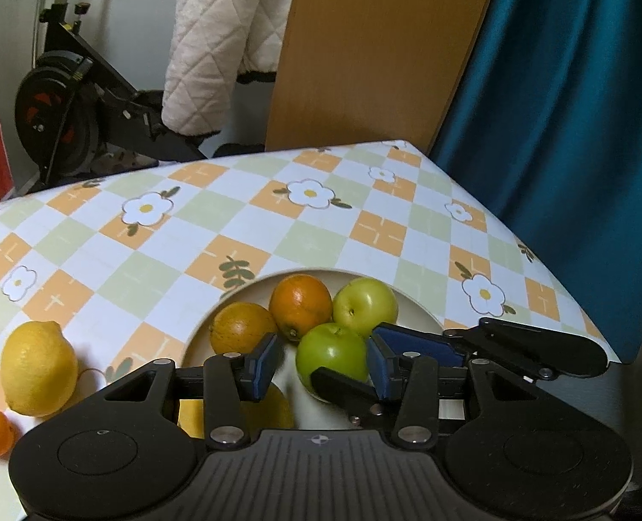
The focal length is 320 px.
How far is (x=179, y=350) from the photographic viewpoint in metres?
0.199

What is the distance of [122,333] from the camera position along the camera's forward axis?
0.195 metres

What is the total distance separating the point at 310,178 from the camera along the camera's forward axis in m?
0.376

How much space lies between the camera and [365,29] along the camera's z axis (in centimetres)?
40.6

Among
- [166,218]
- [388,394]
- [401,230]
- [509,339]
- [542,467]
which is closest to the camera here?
[542,467]

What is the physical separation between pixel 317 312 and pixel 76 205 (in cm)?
28.7

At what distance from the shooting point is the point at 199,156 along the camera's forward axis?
930mm

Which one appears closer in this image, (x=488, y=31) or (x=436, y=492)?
(x=436, y=492)

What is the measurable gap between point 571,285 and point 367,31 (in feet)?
1.686

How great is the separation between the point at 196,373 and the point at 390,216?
0.297 m

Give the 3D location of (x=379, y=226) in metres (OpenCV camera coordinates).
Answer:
(0.062, -0.036, 0.336)

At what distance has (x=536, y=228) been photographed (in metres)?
0.447

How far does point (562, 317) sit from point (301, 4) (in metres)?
0.572

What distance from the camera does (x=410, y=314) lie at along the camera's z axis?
235mm

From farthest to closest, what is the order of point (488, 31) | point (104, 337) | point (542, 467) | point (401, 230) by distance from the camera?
point (488, 31), point (401, 230), point (104, 337), point (542, 467)

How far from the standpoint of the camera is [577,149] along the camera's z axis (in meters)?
0.344

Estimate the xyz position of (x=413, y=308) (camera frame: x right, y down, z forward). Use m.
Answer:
(0.070, 0.036, 0.235)

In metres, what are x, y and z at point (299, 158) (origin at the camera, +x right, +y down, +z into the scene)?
(-0.028, -0.134, 0.406)

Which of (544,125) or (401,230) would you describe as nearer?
(401,230)

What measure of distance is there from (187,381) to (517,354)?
6.04 inches

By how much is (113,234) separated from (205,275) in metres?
0.109

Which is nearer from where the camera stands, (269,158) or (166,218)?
(166,218)

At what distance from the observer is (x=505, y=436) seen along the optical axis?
5.2 centimetres
